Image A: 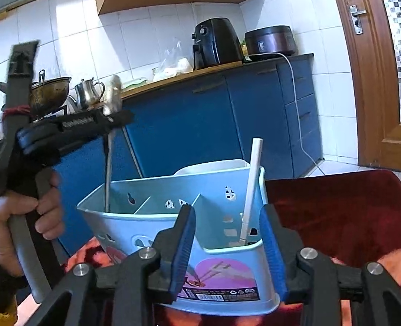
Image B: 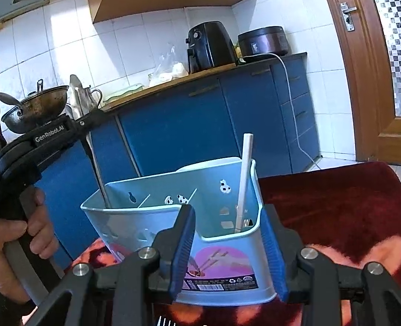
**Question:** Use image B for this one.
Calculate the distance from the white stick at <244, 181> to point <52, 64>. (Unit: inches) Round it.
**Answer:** 49

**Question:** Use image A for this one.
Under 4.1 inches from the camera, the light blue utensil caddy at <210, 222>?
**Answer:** no

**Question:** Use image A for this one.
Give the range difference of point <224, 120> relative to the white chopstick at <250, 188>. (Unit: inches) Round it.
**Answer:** 30

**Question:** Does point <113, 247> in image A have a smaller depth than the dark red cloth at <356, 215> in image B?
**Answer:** yes

